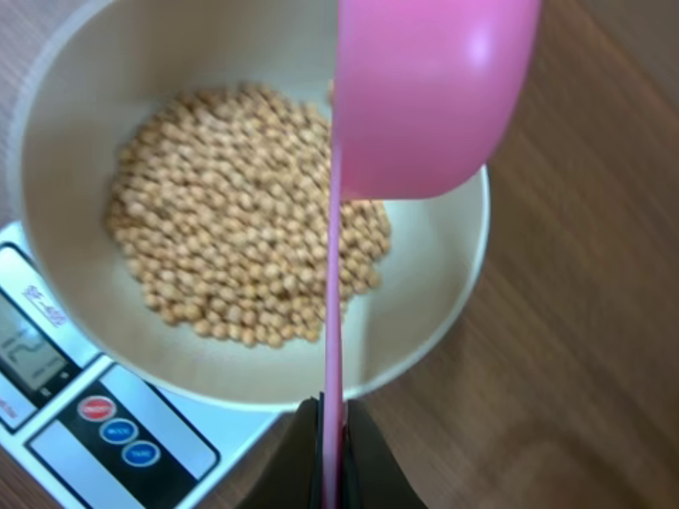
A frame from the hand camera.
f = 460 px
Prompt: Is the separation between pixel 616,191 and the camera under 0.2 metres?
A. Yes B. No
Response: B

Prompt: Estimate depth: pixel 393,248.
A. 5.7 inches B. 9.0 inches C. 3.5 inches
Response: B

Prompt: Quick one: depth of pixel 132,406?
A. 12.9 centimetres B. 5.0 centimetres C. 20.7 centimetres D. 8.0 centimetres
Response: C

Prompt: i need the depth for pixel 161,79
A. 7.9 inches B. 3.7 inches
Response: A

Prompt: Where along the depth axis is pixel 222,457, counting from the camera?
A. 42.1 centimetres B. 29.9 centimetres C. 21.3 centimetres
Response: C

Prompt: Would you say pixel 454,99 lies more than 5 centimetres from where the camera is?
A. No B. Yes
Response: B

